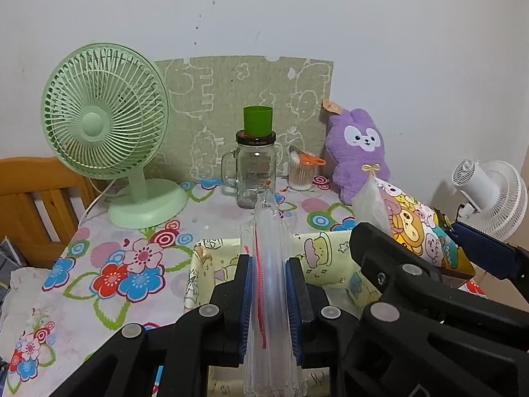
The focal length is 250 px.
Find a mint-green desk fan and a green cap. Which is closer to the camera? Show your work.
Mint-green desk fan: pixel (103, 103), depth ~ 26.5 cm
Green cap: pixel (258, 118), depth ~ 40.7 cm
Compare the depths: 26.5 < 40.7
Closer to the camera: mint-green desk fan
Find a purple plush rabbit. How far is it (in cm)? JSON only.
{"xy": [353, 141], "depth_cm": 49.0}
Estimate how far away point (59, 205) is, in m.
0.516
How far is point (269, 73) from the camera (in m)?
0.490
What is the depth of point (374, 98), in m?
0.544
